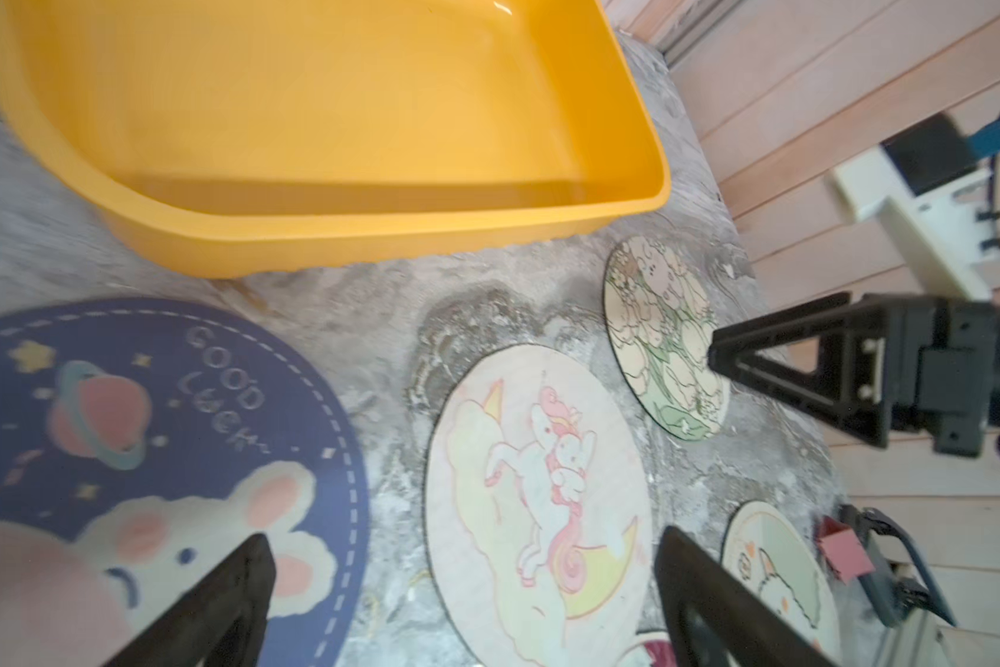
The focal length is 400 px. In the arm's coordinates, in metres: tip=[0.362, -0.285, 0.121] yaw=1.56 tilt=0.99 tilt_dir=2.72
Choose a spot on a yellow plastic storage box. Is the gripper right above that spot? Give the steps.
Yellow plastic storage box: at (283, 114)
Spot straight below the gripper: (343, 524)
Gap right in the picture: about -0.059 m
Gap up in the picture: about 0.192 m
Picture right, in the arm's axes = (cos(yaw), sin(yaw)) = (cos(1.56), sin(1.56)) = (0.011, 1.000)
Picture up, in the arm's axes = (-sin(yaw), cos(yaw)) = (-1.000, 0.011)
Move = gap right * picture right + gap up * picture up = -0.059 * (0.011, 1.000) + 0.192 * (-1.000, 0.011) = (-0.193, -0.057) m
Target = tip + move = (0.362, -0.285) + (-0.193, -0.057) = (0.169, -0.342) m
Length of the move = sqrt((-0.193)^2 + (-0.057)^2) = 0.201 m
Lined up (within 0.02 m)? 0.201 >= 0.02, so no
